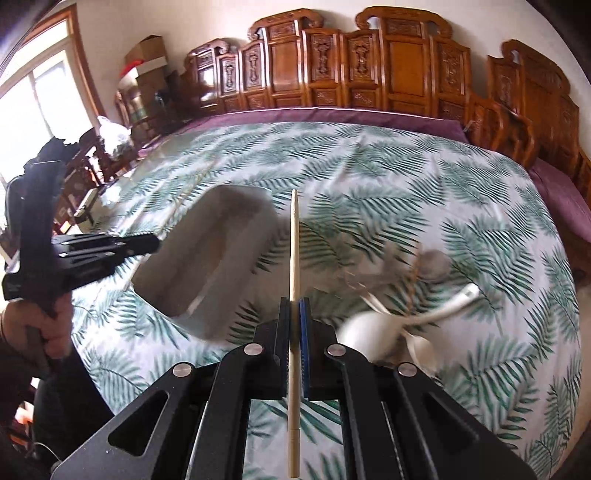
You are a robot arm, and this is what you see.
Q1. distance camera the tray at pixel (185, 295)
A1. around 0.274m

Q2. How far is the spot at pixel (340, 94) away from the tray at pixel (185, 295)?
A2. around 1.257m

Q3. From the camera's point of view, how much farther is the spot at pixel (271, 328) than the spot at pixel (193, 387)?
A3. around 0.034m

Q4. Which one's nearer, the spot at pixel (173, 86) or the spot at pixel (434, 282)?
A4. the spot at pixel (434, 282)

Q5. I need the actual distance from the spot at pixel (173, 86) to the spot at pixel (251, 131), not the on-screen one.
A5. around 1.644m

Q6. Give the 3D distance separating the spot at pixel (331, 109) and the spot at pixel (271, 328).
A6. around 1.233m

Q7. Quick one: the spot at pixel (331, 109) nearer the lens than the spot at pixel (251, 131)? Write 1 for yes and 0 for no.
A7. 0

